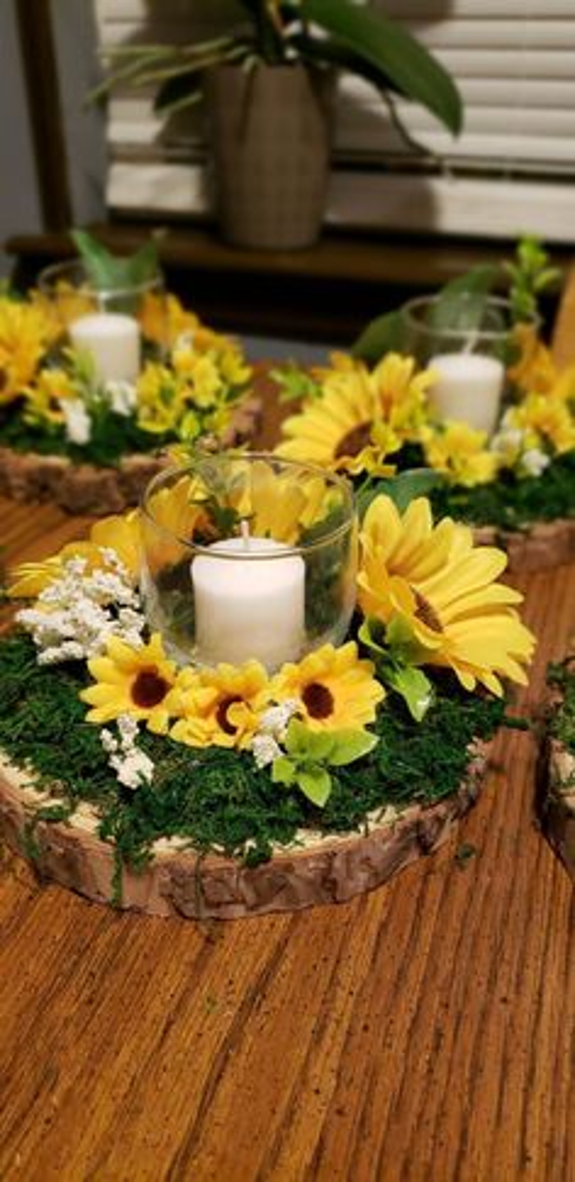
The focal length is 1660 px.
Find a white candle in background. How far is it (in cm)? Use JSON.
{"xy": [249, 603], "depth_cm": 56.8}
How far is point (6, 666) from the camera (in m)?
0.61
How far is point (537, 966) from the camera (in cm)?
54.2
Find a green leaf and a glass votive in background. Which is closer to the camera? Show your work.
Green leaf: at (400, 488), depth ≈ 61.7 cm
Glass votive in background: at (247, 559), depth ≈ 56.1 cm
Comparison: 56.1 < 61.7
Answer: glass votive in background
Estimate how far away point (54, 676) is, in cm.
60.3
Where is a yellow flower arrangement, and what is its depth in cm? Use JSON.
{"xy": [442, 593], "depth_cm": 59.0}
